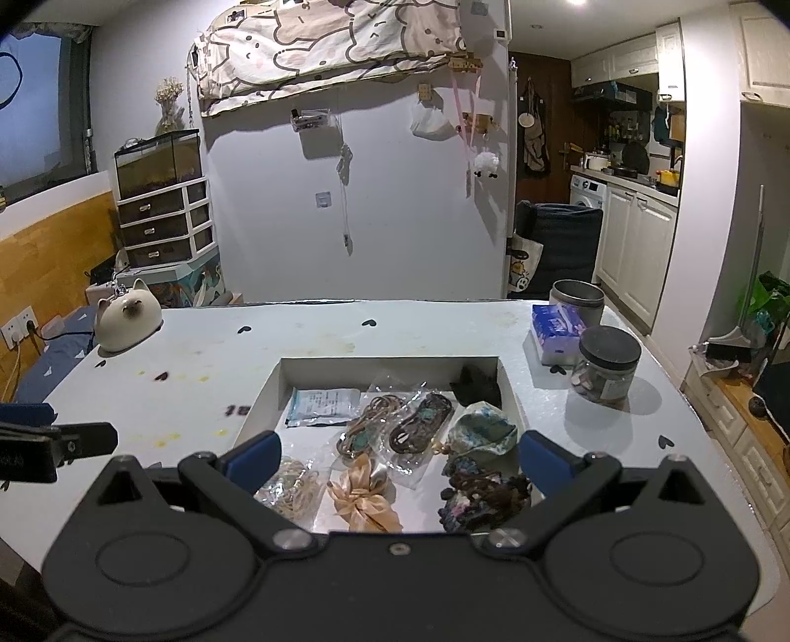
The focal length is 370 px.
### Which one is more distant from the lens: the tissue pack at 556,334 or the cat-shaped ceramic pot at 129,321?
The cat-shaped ceramic pot

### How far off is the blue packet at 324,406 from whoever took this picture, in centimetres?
Around 48.7 centimetres

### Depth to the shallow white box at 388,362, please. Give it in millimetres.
Around 516 millimetres

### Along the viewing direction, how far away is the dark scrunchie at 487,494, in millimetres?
Around 305 millimetres

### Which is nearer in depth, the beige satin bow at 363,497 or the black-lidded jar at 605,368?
The beige satin bow

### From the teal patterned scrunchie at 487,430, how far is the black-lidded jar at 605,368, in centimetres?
Around 20.4 centimetres

